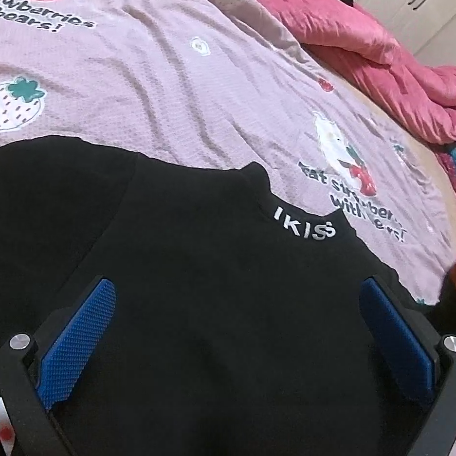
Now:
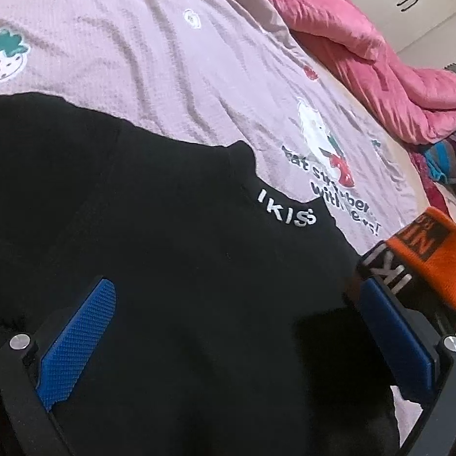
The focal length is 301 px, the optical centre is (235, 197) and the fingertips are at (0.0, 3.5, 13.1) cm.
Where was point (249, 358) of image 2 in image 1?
[266, 366]
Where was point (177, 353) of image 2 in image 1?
[192, 361]
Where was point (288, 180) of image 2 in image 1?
[306, 195]
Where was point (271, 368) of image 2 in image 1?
[290, 375]
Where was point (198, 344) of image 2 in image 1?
[213, 353]
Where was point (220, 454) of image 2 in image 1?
out of view
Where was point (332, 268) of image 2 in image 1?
[354, 277]
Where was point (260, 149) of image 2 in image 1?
[275, 167]
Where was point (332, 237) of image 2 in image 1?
[353, 248]
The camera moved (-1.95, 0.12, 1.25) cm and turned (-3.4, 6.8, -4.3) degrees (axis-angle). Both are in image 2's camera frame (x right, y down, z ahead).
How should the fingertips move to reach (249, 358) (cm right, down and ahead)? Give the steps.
Match in image 1: (266, 366)
Lens distortion: large, but it mostly cancels out here
Corrected for the turn = (266, 366) rotated by (3.4, -6.8, 4.3) degrees = (218, 343)
Parallax in x = 218 - 249 = -31 px
Pixels from centre = 218 - 235 = -17 px
Depth = (focal length × move right - pixels from centre × move ahead) / parallax = (301 × (-1.95) - (-17) × 1.25) / (-31) = (-586.95 - (-21.25)) / (-31) = -565.7 / (-31) = 18.2 cm
Right of the camera ≈ 0.9 cm
Down from the camera ≈ 10.9 cm
Offset = (right, down, depth) - fingertips = (0.9, 10.9, 18.2) - (0.0, 3.5, 13.1) = (0.9, 7.4, 5.1) cm
Between the fingers? no
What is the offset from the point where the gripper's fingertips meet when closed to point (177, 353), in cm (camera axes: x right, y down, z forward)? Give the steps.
Match in image 1: (192, 361)
Lens distortion: large, but it mostly cancels out here
Corrected for the turn = (192, 361) rotated by (3.4, -6.8, 4.3) degrees = (145, 338)
Parallax in x = 145 - 177 = -32 px
Pixels from centre = 145 - 235 = -90 px
Depth = (focal length × move right - pixels from centre × move ahead) / parallax = (301 × (-1.95) - (-90) × 1.25) / (-32) = (-586.95 - (-112.5)) / (-32) = -474.45 / (-32) = 14.8 cm
Right of the camera ≈ -3.2 cm
Down from the camera ≈ 8.6 cm
Offset = (right, down, depth) - fingertips = (-3.2, 8.6, 14.8) - (0.0, 3.5, 13.1) = (-3.2, 5.1, 1.7) cm
Between the fingers? no
